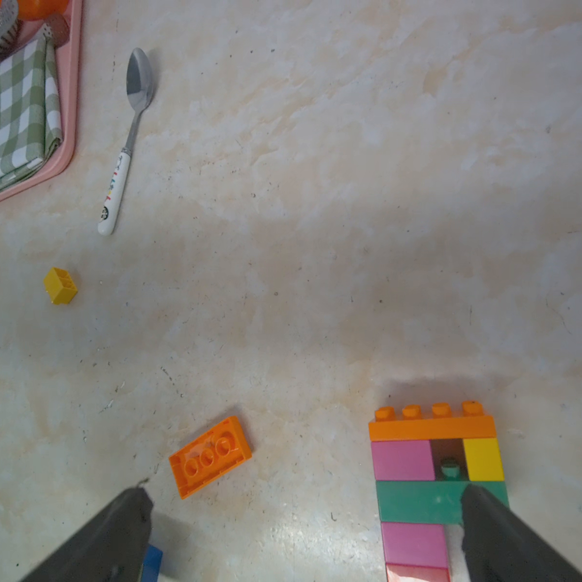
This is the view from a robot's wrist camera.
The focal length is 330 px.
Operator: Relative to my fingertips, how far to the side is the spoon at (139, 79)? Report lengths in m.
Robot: Approximately 0.170 meters to the left.
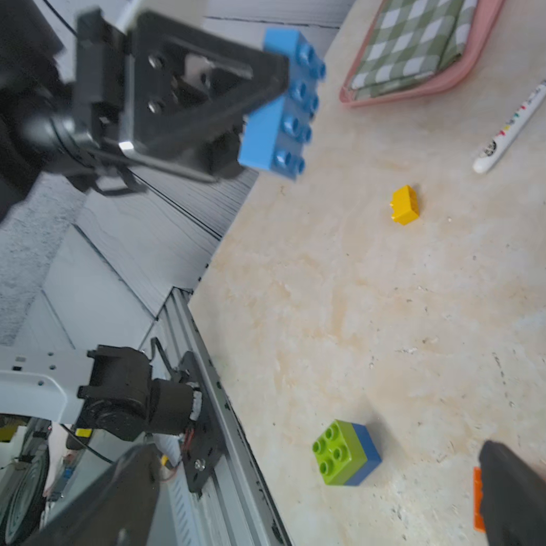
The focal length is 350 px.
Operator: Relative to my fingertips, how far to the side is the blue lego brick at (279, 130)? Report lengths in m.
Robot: Approximately 0.022 meters to the left.
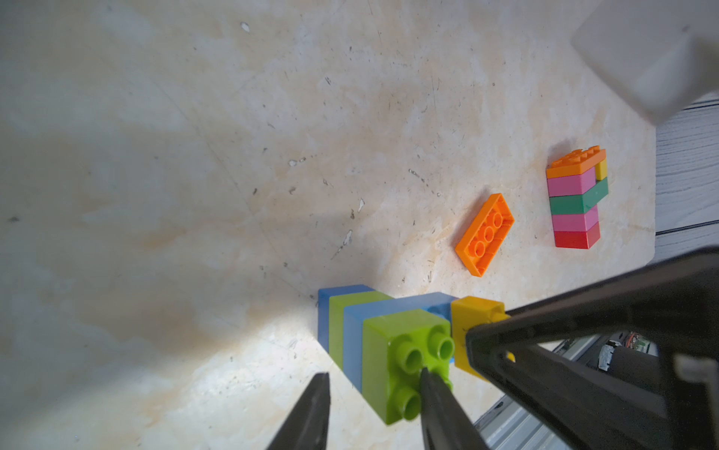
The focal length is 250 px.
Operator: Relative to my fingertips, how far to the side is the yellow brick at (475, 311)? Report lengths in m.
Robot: Approximately 0.047 meters to the right.
